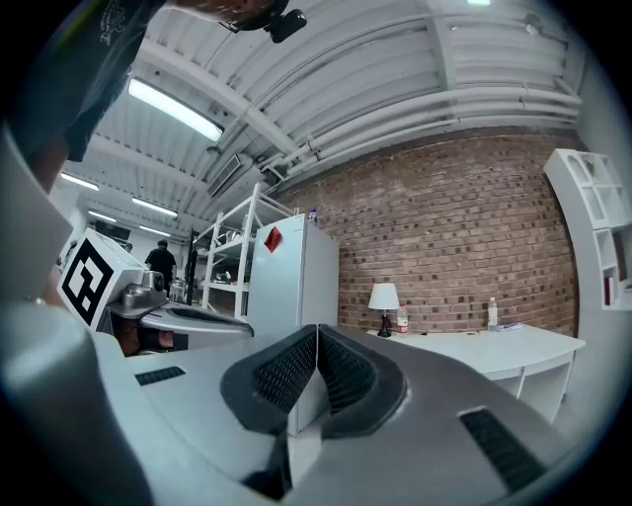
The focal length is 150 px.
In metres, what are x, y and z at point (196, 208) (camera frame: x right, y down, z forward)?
(-3.115, -1.136, 3.163)

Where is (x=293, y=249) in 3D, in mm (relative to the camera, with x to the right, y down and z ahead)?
(-137, -14, 890)

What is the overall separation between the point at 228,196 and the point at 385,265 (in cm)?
271.2

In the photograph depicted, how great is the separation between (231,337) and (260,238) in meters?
1.080

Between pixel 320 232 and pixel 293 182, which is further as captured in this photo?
pixel 293 182

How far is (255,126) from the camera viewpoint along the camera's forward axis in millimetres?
1303

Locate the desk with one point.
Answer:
(484, 347)

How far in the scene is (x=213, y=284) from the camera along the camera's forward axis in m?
1.429

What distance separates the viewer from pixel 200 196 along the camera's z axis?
2.714 m

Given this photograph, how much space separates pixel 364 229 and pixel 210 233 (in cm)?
250.3

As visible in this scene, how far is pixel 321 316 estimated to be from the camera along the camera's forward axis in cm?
98.0

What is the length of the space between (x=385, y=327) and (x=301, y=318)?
1.876 ft

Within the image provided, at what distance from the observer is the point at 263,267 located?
1.018 meters

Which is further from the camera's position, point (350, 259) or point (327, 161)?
point (327, 161)

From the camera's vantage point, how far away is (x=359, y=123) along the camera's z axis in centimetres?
110.2

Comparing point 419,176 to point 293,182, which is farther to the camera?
point 293,182

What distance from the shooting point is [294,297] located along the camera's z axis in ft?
2.644

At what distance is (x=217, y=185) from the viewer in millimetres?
2085
